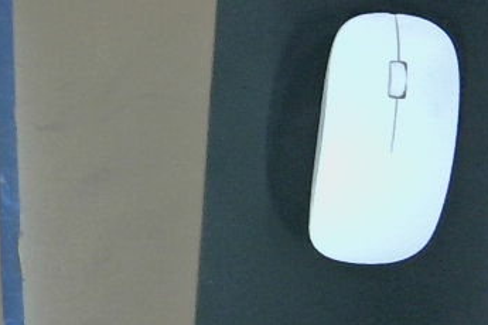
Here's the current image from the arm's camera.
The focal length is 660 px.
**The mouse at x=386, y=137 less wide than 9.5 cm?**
Yes

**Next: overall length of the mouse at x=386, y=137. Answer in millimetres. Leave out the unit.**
110

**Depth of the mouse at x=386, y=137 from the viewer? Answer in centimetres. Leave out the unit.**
27

